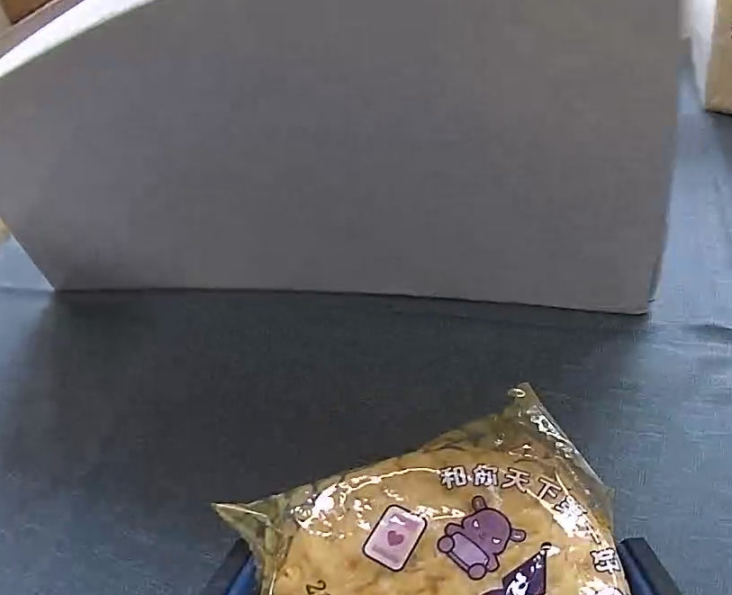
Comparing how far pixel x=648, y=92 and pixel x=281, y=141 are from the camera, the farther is pixel x=281, y=141.
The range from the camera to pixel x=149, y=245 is 0.213 metres.
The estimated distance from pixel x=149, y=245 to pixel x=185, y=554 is 0.122 metres.
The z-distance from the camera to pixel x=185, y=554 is 0.145 metres.
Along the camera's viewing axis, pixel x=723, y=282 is 0.161 metres out.
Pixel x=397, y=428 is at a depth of 0.156 metres.
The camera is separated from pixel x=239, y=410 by 0.176 metres.
